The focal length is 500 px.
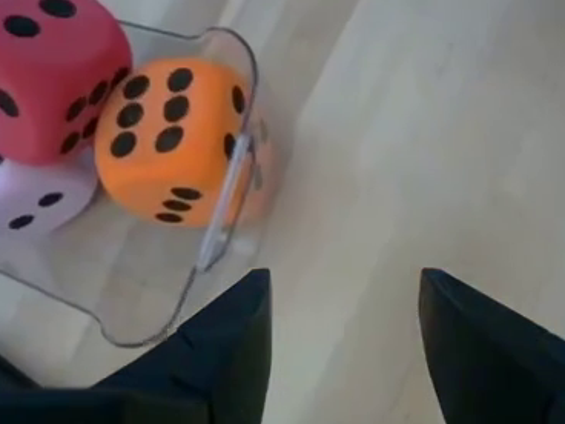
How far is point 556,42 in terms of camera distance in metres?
0.329

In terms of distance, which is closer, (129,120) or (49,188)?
(129,120)

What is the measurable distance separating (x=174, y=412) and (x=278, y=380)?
0.318 meters

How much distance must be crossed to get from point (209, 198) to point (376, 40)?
0.567 ft

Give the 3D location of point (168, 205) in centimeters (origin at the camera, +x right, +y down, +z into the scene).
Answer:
(-7.0, -0.4, 30.9)

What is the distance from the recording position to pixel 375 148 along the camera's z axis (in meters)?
0.351

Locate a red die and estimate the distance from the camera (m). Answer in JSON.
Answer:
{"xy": [22, 62], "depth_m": 0.271}

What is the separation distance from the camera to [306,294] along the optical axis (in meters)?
0.352

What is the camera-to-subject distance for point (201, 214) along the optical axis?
31.8 centimetres

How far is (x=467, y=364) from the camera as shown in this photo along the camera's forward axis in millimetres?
81

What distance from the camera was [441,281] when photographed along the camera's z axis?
0.097 metres

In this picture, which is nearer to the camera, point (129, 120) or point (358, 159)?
point (129, 120)

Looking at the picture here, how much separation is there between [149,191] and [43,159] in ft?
0.246

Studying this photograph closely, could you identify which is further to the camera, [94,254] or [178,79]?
[94,254]

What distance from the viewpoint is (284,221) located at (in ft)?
1.182

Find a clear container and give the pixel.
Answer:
(204, 255)

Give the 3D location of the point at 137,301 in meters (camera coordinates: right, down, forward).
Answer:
(-0.110, 0.068, 0.380)

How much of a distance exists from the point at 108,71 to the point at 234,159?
0.103 metres

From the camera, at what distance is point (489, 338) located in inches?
2.88

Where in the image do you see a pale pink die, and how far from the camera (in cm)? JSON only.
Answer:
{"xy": [8, 186], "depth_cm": 33.4}
